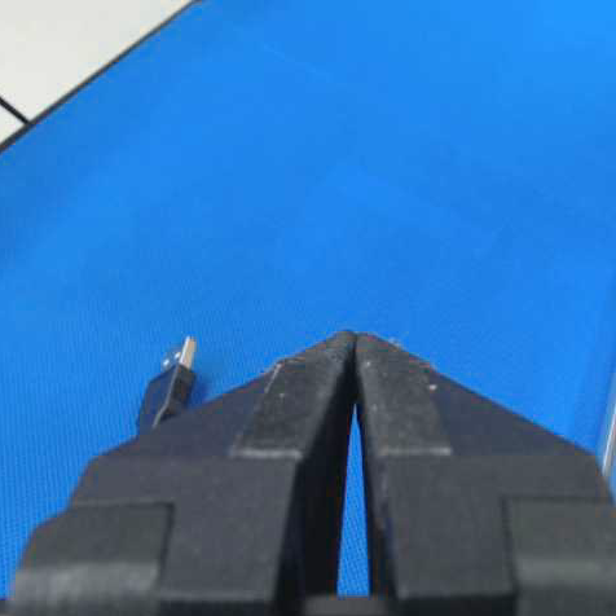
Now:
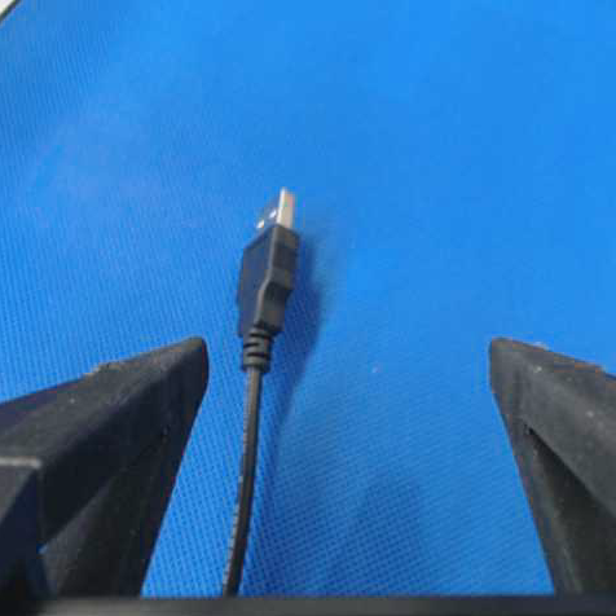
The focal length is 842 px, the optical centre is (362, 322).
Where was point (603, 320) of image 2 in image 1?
hidden
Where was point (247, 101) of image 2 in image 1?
[169, 261]
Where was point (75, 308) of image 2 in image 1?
[0, 415]
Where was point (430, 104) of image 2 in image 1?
[316, 280]
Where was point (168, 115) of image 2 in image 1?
[102, 265]
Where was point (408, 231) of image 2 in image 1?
hidden
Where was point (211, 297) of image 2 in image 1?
[116, 417]
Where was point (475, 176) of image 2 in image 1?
hidden
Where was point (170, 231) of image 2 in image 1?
[89, 359]
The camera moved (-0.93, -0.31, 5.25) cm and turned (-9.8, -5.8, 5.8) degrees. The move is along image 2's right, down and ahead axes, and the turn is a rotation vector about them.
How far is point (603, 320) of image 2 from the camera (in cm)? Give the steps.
Same point in image 1: hidden, so can't triangulate
Depth ~ 20.4 cm
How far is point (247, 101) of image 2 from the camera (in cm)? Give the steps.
Same point in image 1: (169, 261)
Lens distortion: small
Without the rotation = (169, 261) rotated by (9.8, 5.8, -5.8) degrees = (241, 132)
Shift in y = 132 - 101 = 31 px
Pixels from centre = 132 - 322 = -190 px
Depth = (focal length * move down - pixels from centre * move ahead) / shift = (842 * (-0.31) - (-190) * 5.25) / 31 = (-261.02 - (-997.5)) / 31 = 736.48 / 31 = 23.8 cm
